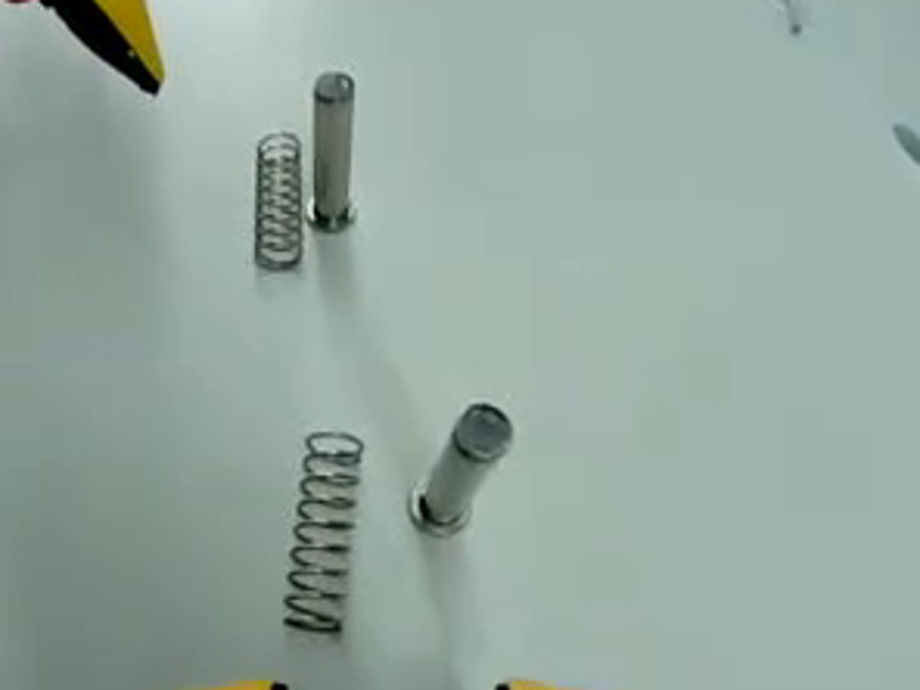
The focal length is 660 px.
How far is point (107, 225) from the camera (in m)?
0.211
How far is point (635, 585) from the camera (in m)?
0.173
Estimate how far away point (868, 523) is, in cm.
18.8
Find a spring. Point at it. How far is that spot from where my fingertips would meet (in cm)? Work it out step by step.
Where the fingertips would meet: pixel (413, 679), depth: about 12.5 cm
Spring: pixel (331, 473), depth: about 18.0 cm
Forward = object depth - fingertip depth = 18.0 - 12.5 = 5.5 cm
Right of the fingertips: about -2.1 cm
Down from the fingertips: about -3.6 cm
Total distance = sqrt(forward^2 + right^2 + down^2) = sqrt(5.5^2 + (-2.1)^2 + (-3.6)^2) = 6.9 cm
